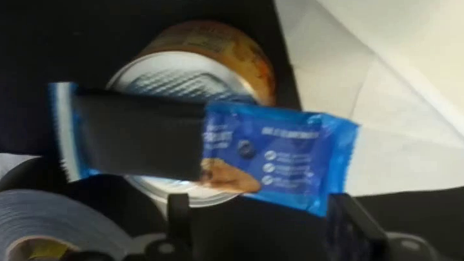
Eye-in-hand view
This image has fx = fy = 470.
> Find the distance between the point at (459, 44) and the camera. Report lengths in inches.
10.1 inches
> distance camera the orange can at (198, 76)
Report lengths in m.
0.223 metres
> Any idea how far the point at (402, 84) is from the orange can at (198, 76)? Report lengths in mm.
117 millimetres
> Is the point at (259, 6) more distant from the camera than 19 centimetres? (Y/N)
Y
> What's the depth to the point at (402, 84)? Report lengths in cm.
27.1 centimetres
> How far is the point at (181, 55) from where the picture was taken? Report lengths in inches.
8.6 inches
